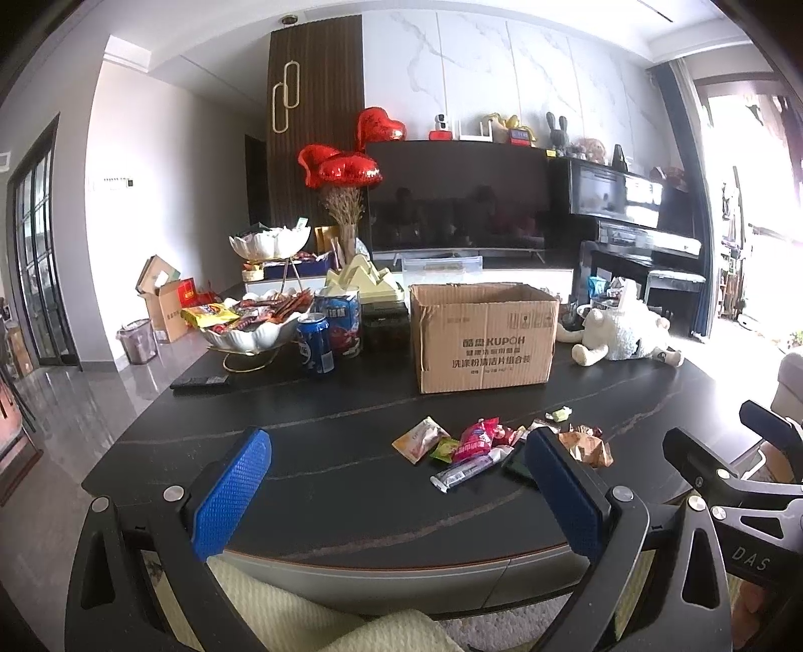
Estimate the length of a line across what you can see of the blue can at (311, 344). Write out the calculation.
Physical size ~ 5.8 cm
Edge pixels: (298, 346), (329, 342)
Size in the image = sqrt((329 - 298)**2 + (346 - 342)**2) = 31 px
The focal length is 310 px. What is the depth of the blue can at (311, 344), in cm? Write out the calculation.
Distance from the camera = focal length * physical size / size in the image = 310 * 5.8 / 31 = 58.0 cm
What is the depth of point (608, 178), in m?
1.485
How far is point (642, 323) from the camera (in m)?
0.528
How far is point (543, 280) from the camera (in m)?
1.634
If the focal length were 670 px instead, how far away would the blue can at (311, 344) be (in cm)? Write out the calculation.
Distance from the camera = focal length * physical size / size in the image = 670 * 5.8 / 31 = 125.4 cm
